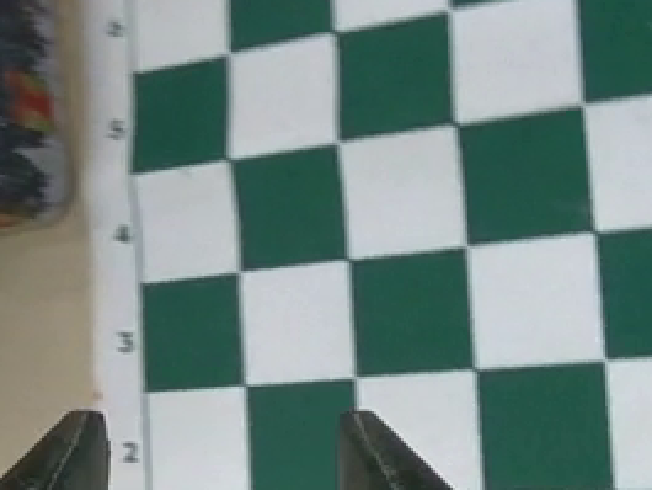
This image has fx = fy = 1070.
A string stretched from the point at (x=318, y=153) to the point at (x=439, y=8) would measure 5.7 centimetres.
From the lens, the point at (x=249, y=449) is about 34.0 centimetres away.
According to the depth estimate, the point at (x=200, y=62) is 36.3 centimetres from the camera.
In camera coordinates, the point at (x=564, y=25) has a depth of 32.6 centimetres.
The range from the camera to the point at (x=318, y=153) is 34.5 centimetres.
